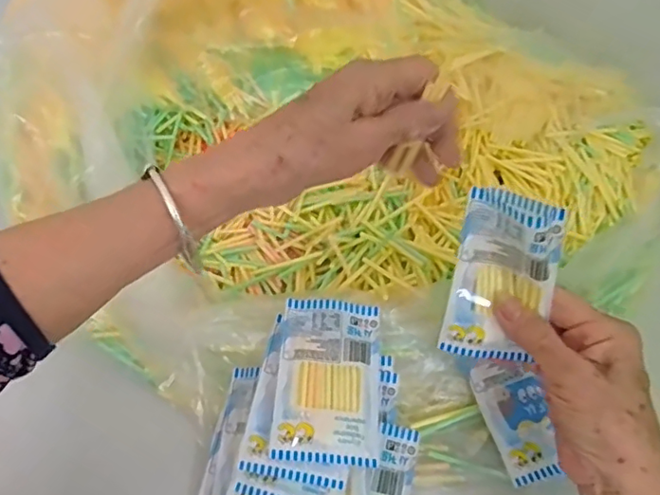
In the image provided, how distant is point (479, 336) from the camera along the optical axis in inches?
13.17

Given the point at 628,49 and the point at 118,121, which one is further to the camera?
the point at 628,49

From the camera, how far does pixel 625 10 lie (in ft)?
1.99

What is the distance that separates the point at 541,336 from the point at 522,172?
0.712 ft

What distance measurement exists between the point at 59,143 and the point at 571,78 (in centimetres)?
46.3

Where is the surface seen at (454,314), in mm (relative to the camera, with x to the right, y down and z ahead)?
(75, 40, 332)

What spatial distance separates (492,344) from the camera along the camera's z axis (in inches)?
13.17

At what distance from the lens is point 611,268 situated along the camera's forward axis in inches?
16.75

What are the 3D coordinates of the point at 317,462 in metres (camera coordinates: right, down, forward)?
(-0.008, 0.129, 0.329)

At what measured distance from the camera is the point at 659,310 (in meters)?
0.43

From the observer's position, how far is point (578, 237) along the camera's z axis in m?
0.43

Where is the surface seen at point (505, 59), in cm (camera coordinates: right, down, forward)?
(16.8, -18.0, 52.9)

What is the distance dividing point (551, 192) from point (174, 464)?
1.203 feet

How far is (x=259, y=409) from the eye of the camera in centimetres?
34.6

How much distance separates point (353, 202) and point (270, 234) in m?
0.08

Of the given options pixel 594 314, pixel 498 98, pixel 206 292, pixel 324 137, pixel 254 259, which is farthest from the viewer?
pixel 498 98

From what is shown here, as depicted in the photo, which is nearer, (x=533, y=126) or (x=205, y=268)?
(x=205, y=268)

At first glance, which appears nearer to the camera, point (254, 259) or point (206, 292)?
point (206, 292)

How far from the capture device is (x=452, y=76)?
51.9 cm

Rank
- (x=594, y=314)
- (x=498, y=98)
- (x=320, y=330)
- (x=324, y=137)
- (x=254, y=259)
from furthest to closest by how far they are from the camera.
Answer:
(x=498, y=98), (x=254, y=259), (x=320, y=330), (x=594, y=314), (x=324, y=137)

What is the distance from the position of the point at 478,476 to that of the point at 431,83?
25.0 cm

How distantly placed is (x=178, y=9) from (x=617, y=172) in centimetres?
41.8

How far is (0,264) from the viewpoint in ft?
0.83
